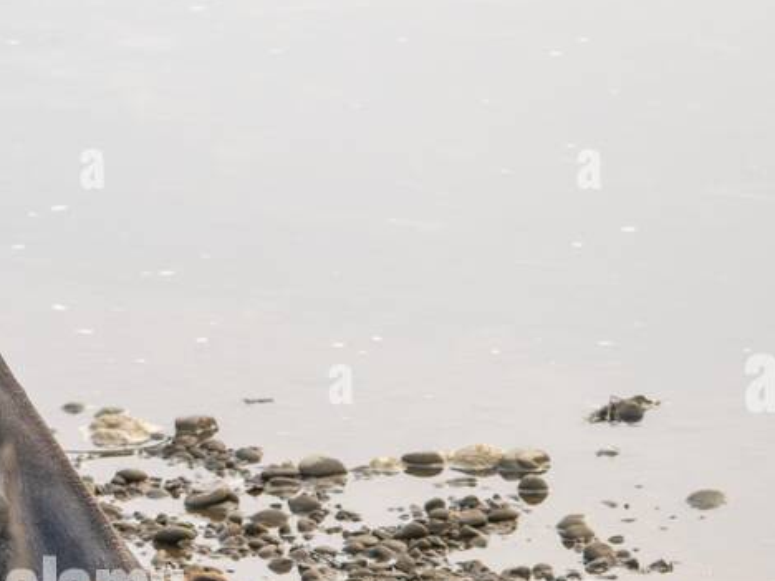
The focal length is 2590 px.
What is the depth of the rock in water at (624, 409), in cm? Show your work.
Opposite edges: (590, 415), (656, 407)
Actual size ≈ 32.5 cm
Size in pixels = √((656 − 590)² + (415 − 407)²) = 66 px
Depth = focal length × actual size ÷ size in pixels = 2590 × 32.5 ÷ 66 = 1275.4 cm
